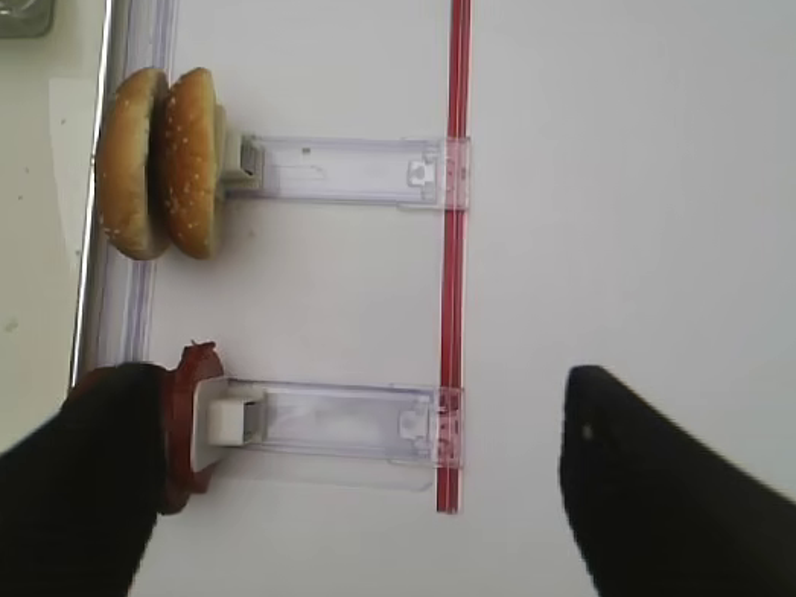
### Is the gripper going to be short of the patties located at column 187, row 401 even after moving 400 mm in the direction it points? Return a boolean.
False

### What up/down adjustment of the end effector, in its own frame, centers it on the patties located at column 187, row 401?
Down by 118 mm

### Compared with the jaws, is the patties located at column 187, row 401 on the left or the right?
Left

